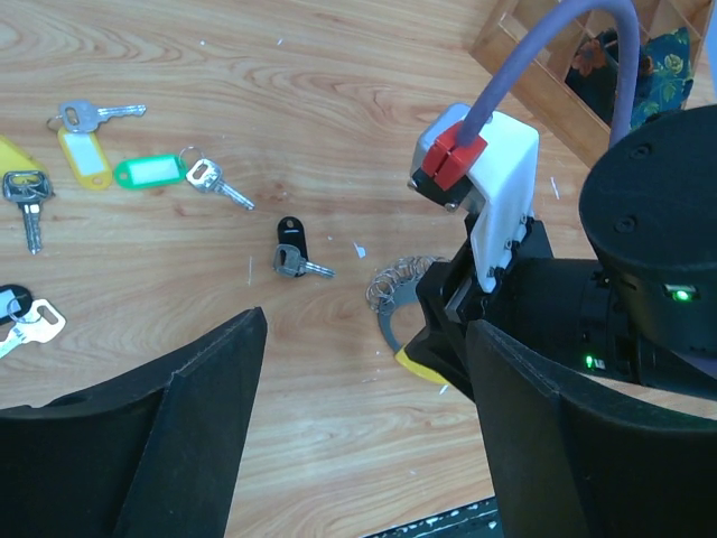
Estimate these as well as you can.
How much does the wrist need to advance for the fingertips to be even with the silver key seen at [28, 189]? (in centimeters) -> About 13.3 cm.
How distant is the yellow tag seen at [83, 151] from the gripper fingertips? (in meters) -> 0.262 m.
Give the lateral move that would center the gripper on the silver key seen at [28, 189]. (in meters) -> About 0.219 m left.
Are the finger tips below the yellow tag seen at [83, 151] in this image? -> Yes.
